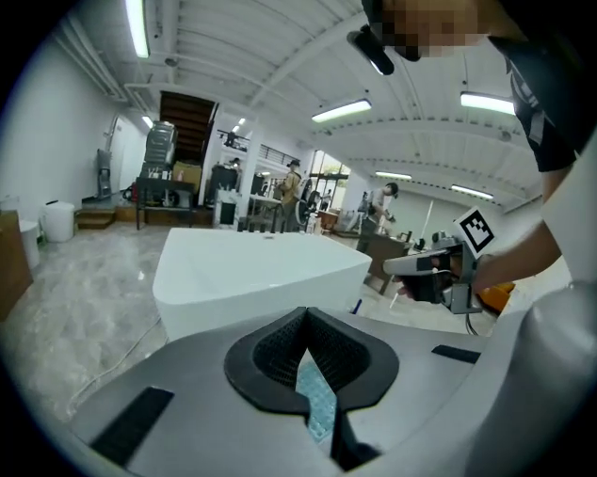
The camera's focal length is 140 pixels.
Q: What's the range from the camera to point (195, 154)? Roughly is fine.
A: roughly 3.2 meters
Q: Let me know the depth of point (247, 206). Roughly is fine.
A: roughly 3.0 meters
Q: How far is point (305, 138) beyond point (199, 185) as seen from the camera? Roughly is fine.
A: roughly 0.8 meters
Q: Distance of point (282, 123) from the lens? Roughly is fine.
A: roughly 2.8 meters
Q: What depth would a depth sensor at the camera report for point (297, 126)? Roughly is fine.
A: roughly 3.0 meters
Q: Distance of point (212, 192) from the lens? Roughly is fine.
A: roughly 2.8 meters
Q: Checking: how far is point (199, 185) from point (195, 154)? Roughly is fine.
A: roughly 1.8 meters
